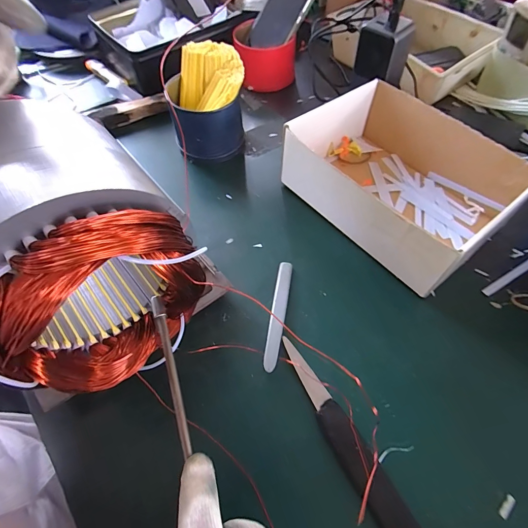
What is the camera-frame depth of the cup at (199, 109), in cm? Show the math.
Edges: (204, 41), (203, 162)
Real size across the view ≈ 16.4 cm
Apparent size = √((204 − 203)² + (162 − 41)²) = 121 px
Focal length ≈ 330 px
Depth = focal length × real size / apparent size = 330 × 16.4 / 121 = 44.7 cm
